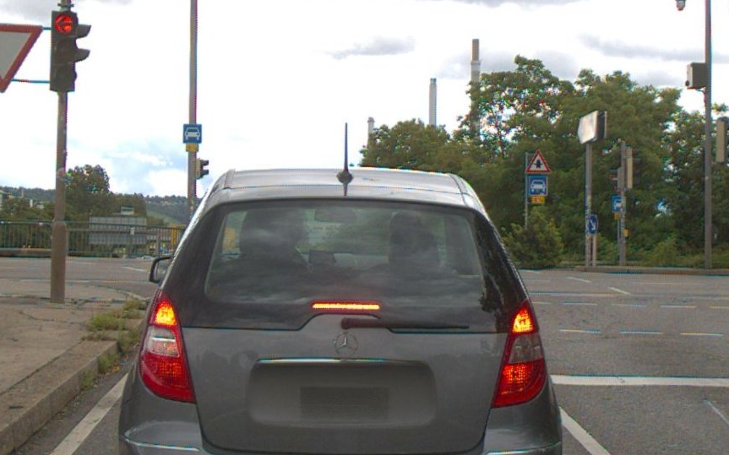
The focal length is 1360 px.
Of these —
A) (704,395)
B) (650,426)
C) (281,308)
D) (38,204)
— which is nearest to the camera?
(281,308)

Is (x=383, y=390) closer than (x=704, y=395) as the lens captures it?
Yes

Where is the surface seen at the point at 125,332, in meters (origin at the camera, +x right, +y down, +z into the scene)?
(-2.07, 0.86, 11.83)

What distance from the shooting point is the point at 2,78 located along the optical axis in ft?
48.9

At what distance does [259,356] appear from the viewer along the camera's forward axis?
16.6ft

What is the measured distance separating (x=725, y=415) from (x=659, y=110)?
48.9 metres

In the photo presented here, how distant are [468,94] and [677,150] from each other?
937 inches

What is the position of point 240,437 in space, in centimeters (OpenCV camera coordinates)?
(-46, 74, 505)

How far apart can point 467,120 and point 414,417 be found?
7070 centimetres

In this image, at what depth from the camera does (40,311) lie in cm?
1423

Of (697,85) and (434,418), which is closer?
(434,418)

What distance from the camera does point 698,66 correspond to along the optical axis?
95.9 ft

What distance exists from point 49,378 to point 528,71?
6722cm

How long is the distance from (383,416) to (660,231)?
48611 mm

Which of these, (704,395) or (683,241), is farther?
(683,241)

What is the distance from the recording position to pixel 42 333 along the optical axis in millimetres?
12240

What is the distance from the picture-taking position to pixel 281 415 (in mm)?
5065

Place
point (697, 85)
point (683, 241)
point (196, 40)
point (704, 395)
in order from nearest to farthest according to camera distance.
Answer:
point (704, 395) → point (697, 85) → point (196, 40) → point (683, 241)

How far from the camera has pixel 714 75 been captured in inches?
1159

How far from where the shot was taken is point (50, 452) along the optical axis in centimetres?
763

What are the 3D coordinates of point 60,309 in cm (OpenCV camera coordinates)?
(-324, 83, 1458)

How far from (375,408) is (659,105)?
5343 cm

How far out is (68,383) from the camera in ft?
30.0
